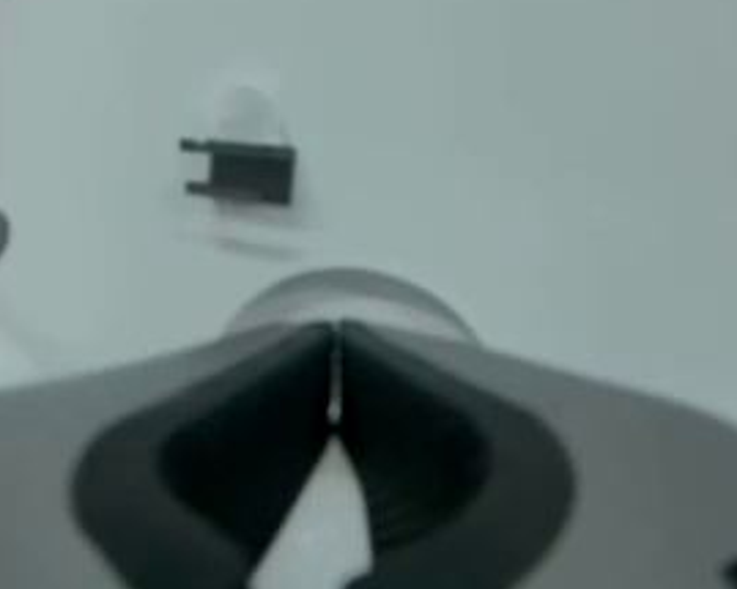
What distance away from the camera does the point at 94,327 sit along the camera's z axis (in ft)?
2.899

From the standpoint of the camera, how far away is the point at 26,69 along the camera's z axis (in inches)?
32.08

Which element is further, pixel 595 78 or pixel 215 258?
pixel 215 258

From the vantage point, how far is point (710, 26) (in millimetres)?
407

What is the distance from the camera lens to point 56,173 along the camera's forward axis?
83.4 centimetres

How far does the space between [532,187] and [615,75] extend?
0.647ft

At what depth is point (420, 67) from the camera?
21.20 inches

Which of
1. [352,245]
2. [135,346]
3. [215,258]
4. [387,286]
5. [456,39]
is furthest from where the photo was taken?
[135,346]

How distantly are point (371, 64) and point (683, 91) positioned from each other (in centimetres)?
46.3

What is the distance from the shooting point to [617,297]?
0.553 meters

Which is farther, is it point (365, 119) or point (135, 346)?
point (135, 346)

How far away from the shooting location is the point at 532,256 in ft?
1.869

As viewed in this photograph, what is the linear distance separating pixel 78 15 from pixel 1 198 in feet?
1.984

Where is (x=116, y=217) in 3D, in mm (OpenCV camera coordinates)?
(-537, -130, 789)

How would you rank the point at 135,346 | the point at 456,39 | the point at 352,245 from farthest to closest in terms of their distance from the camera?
the point at 135,346 > the point at 352,245 > the point at 456,39

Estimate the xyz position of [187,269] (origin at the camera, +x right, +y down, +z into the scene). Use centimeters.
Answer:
(-33.9, -3.1, 75.4)

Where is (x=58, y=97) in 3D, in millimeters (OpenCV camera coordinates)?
(-787, -430, 785)

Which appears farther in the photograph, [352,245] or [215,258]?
[215,258]

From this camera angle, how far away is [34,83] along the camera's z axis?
810 mm

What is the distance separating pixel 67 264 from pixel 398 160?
83.9cm

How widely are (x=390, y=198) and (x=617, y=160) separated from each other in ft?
1.075

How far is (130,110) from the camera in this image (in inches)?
28.25

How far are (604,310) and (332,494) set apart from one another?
415mm
